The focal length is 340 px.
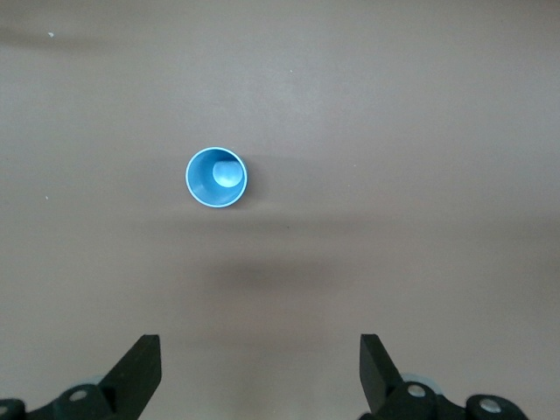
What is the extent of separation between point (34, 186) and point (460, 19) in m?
0.709

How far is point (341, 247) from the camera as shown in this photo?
0.570 metres

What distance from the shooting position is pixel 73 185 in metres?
0.541

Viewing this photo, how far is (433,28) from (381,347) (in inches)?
20.73

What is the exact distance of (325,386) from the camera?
0.626 m

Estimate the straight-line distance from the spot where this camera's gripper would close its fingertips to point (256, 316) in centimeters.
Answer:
44.7

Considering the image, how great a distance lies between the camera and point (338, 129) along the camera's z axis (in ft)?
1.738

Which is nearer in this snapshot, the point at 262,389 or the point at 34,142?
the point at 34,142

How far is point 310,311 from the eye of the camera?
59.4 centimetres

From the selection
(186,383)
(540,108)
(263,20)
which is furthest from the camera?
(186,383)

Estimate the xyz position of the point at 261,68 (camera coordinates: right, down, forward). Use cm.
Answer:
(-3.2, -21.9, 50.9)

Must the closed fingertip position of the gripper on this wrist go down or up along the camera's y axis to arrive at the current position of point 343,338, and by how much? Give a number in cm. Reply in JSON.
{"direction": "down", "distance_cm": 16.1}

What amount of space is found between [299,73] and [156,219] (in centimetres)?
32.4

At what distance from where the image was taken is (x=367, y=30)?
500mm

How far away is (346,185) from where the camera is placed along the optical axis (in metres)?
0.548

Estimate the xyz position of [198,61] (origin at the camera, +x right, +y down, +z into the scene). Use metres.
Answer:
(-0.127, -0.228, 0.506)

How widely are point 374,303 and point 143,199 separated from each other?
42.8 centimetres

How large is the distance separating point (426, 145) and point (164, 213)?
1.432 feet

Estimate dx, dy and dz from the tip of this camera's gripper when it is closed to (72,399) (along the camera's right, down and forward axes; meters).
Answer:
(-0.053, -0.006, -0.063)

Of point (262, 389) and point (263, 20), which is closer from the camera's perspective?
point (263, 20)

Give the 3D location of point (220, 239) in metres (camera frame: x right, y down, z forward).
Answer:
(-0.104, 0.042, 0.565)

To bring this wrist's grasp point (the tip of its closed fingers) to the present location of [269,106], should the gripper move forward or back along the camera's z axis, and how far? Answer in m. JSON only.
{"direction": "forward", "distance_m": 0.357}

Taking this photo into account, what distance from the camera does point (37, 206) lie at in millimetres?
548

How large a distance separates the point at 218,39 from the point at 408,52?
285mm

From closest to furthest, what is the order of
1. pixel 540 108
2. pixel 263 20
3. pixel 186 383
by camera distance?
1. pixel 263 20
2. pixel 540 108
3. pixel 186 383

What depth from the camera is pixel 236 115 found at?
1.717ft
